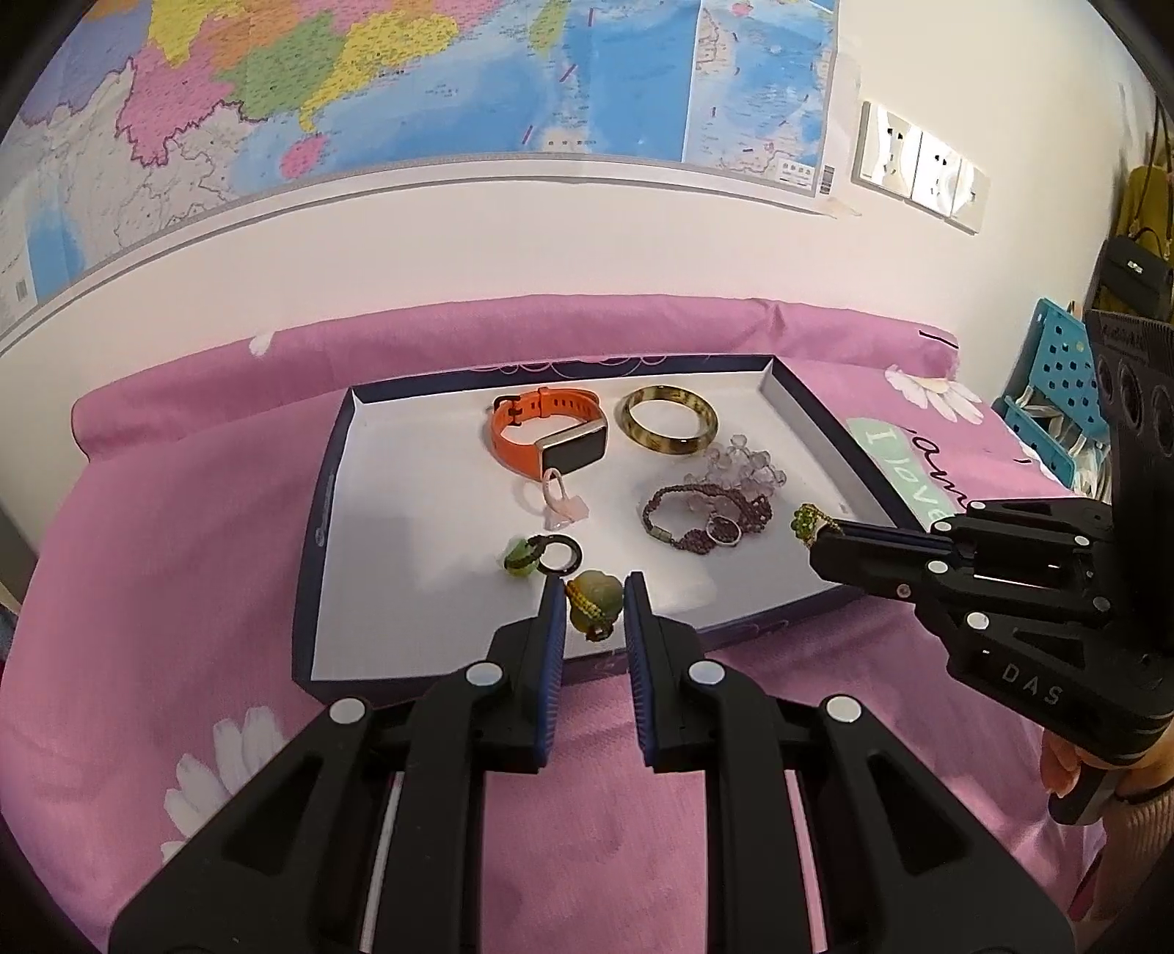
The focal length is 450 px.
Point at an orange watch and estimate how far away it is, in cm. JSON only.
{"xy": [580, 445], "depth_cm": 23.8}
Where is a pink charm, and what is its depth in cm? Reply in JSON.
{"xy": [564, 511], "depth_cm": 21.7}
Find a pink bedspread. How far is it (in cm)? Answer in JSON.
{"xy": [234, 422], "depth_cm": 24.7}
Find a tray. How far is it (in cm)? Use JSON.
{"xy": [405, 591], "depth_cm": 18.5}
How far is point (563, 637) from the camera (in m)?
0.102
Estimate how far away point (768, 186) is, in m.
0.302
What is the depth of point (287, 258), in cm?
25.2
